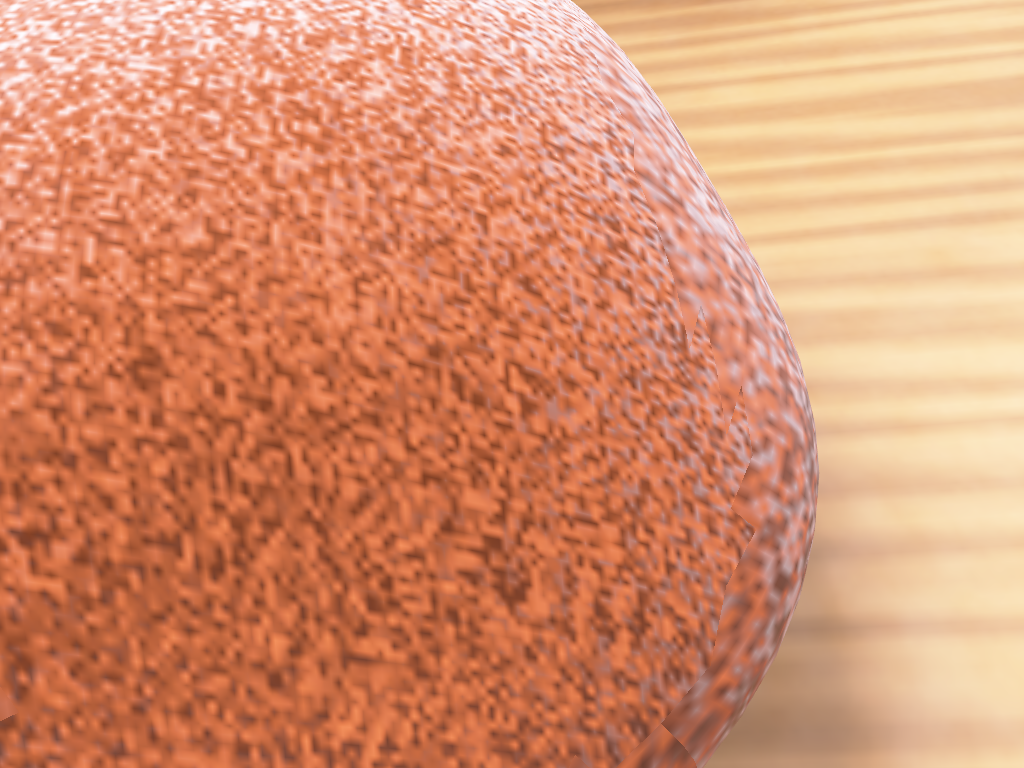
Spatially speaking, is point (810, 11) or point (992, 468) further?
point (810, 11)

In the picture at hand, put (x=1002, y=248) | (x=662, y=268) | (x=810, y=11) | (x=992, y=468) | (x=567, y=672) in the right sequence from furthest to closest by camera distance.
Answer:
(x=810, y=11), (x=1002, y=248), (x=992, y=468), (x=662, y=268), (x=567, y=672)

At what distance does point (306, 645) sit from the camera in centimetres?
27.6

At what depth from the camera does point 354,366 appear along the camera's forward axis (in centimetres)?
28.4

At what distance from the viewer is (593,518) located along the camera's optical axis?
0.306m

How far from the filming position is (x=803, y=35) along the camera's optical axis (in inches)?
37.01

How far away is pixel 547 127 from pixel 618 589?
18.4 cm

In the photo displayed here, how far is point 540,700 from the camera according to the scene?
293 mm

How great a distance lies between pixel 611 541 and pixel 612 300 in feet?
0.301

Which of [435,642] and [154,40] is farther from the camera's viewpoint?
[154,40]

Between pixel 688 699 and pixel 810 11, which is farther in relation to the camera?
pixel 810 11

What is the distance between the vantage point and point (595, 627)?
0.301 metres

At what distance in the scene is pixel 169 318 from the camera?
27.2 centimetres

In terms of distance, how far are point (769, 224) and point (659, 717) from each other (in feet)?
1.795

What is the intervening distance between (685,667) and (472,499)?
104 mm

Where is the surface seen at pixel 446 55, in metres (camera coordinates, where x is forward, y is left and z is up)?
(0.341, 0.026, 0.132)

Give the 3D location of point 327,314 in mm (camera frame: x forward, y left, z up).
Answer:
(285, 62, 23)

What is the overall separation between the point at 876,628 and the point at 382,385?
1.249ft

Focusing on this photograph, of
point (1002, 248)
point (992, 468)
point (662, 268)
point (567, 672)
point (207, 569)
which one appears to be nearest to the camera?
point (207, 569)

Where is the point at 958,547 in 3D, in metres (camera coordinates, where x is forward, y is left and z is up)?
(0.541, -0.284, -0.104)

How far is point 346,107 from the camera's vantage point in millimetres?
311

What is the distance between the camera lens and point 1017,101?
2.666 ft

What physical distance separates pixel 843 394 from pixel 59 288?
1.742 feet
